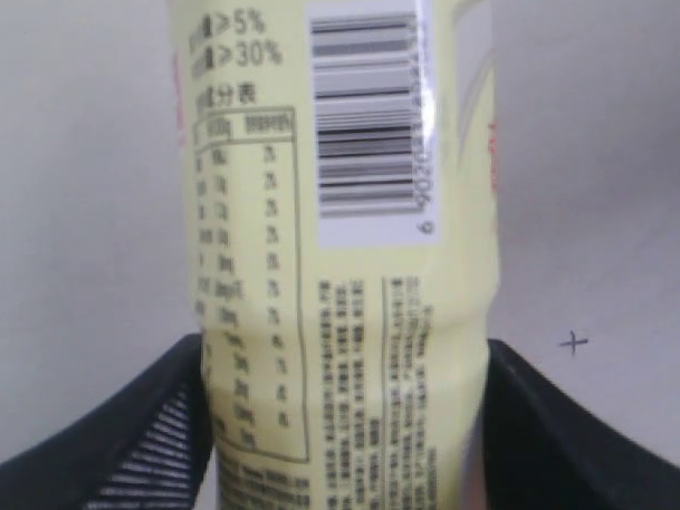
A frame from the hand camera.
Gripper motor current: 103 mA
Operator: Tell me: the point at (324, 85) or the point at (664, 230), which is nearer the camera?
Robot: the point at (324, 85)
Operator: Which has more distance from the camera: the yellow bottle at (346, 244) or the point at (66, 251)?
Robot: the point at (66, 251)
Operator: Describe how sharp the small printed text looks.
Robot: Blurry and hard to read.
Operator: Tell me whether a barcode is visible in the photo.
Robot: Yes, it is.
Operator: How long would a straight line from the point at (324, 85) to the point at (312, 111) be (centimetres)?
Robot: ~0.4 centimetres
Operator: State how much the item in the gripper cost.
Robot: I can't tell its cost from the photo.
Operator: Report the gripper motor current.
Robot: 103 mA
